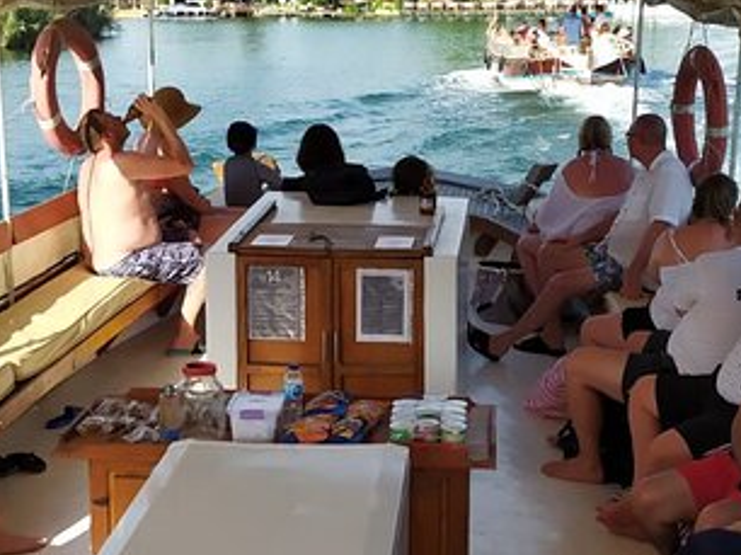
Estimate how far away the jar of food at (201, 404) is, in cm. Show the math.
Opposite edges: (203, 360), (203, 440)
True size ≈ 20.6 cm
Apparent size = 440 − 360 = 80 px
Focal length ≈ 1330 px
Distance = focal length × true size ÷ apparent size = 1330 × 20.6 ÷ 80 = 342.5 cm
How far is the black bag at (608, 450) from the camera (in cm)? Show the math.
Opposite edges: (603, 397), (604, 484)
True size ≈ 28.9 cm
Apparent size = √((604 − 603)² + (484 − 397)²) = 87 px
Distance = focal length × true size ÷ apparent size = 1330 × 28.9 ÷ 87 = 441.8 cm
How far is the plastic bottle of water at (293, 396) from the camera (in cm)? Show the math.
Opposite edges: (291, 365), (287, 436)
True size ≈ 19.3 cm
Apparent size = √((291 − 287)² + (436 − 365)²) = 71 px
Distance = focal length × true size ÷ apparent size = 1330 × 19.3 ÷ 71 = 361.5 cm
